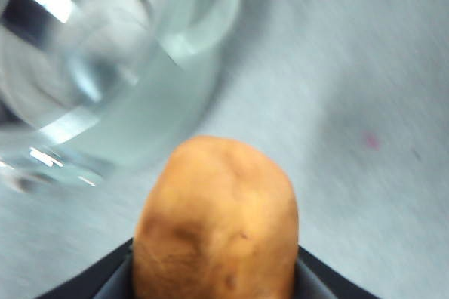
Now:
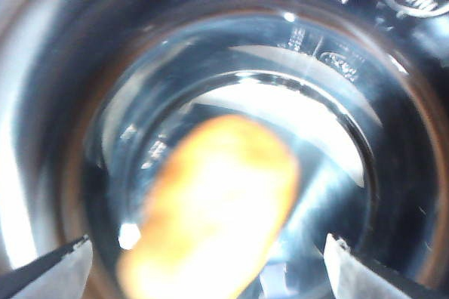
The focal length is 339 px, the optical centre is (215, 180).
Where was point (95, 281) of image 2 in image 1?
on the gripper
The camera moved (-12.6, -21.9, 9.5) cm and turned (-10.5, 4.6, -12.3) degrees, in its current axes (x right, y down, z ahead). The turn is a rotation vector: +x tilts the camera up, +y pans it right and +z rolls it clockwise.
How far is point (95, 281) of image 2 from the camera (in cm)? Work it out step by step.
Same point in image 1: it moves with the camera, so can't triangulate
Estimated depth ≈ 9.3 cm
